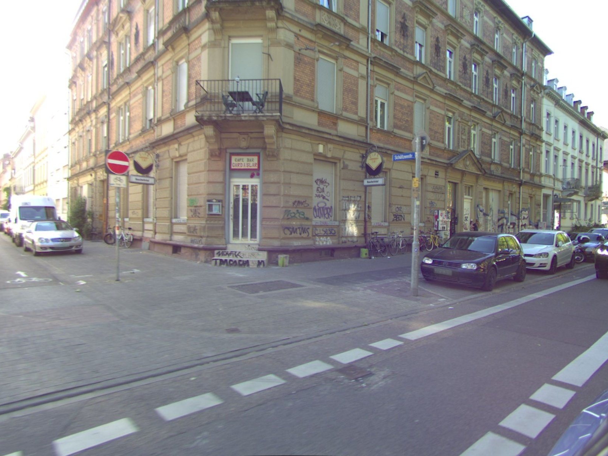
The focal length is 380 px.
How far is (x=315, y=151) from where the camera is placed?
45.3 ft

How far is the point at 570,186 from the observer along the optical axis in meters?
35.8

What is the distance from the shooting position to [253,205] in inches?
520

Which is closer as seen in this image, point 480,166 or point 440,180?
point 440,180

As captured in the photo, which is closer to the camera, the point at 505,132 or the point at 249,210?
the point at 249,210

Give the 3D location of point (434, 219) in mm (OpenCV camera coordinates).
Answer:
(6827, -458, 19991)

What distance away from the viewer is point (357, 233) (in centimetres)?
1555

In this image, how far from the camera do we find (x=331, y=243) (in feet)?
47.8

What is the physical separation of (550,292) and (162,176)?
13845 millimetres

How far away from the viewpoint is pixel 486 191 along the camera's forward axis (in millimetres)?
25039

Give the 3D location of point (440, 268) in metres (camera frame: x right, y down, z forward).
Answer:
(3.45, 0.99, 9.72)

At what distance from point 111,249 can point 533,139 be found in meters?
30.2

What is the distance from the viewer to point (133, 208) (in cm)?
1882

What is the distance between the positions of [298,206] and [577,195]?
38362 mm

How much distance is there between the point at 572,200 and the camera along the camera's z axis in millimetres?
38136

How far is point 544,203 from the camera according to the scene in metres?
31.8

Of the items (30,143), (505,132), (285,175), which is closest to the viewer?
(285,175)

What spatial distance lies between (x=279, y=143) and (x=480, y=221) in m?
14.8

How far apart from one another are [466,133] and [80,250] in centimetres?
2101

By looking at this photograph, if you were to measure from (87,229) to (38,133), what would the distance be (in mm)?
28834

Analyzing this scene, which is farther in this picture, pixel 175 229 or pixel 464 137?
pixel 464 137

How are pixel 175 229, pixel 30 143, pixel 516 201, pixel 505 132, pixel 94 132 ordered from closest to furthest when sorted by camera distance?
pixel 175 229 → pixel 94 132 → pixel 505 132 → pixel 516 201 → pixel 30 143

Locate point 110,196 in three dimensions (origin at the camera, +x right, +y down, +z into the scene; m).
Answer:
(-11.41, -1.80, 21.85)
